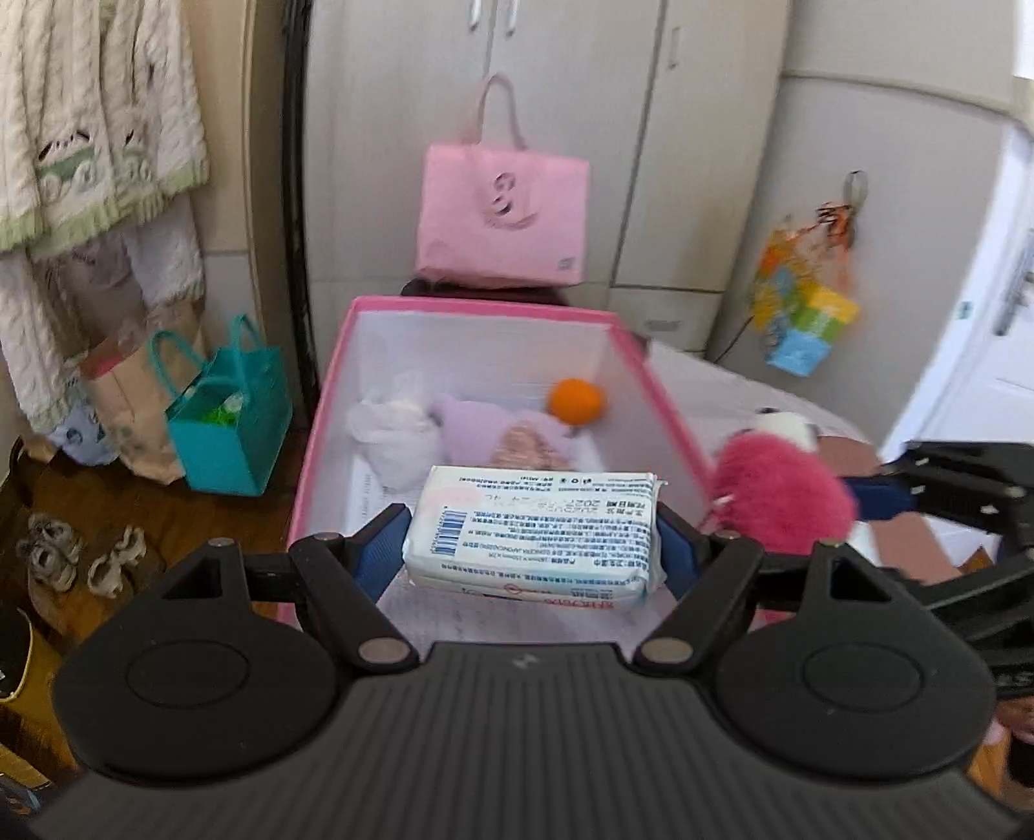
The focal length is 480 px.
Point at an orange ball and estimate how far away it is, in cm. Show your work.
Position in the image: (576, 400)
Edges: (551, 389), (601, 414)
Size in the image = √((601 - 551)² + (414 - 389)²) = 56 px
True size ≈ 4.5 cm
Distance from the camera = focal length · true size / size in the image = 480 · 4.5 / 56 = 38.6 cm
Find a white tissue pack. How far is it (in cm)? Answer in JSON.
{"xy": [554, 537], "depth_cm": 12.8}
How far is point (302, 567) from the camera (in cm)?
8.3
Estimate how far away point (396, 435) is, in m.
0.322
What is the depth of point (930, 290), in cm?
57.7
